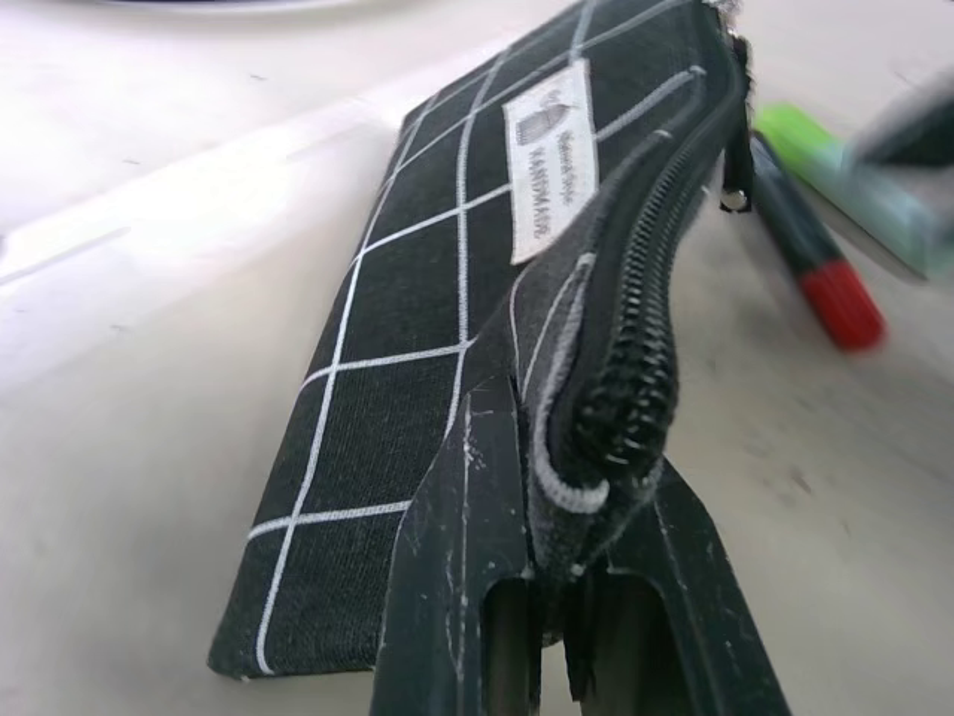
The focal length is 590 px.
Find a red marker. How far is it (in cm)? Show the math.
Position in the image: (805, 255)
Opposite edges: (783, 258), (827, 230)
Apparent size = sqrt((827 - 783)^2 + (258 - 230)^2) = 52 px
Physical size ≈ 1.8 cm
Distance from the camera = focal length * physical size / apparent size = 590 * 1.8 / 52 = 20.4 cm
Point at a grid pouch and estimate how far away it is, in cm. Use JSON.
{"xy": [449, 330], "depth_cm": 13.1}
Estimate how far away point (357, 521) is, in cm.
11.6
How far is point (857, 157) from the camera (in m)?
0.202
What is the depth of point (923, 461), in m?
0.169
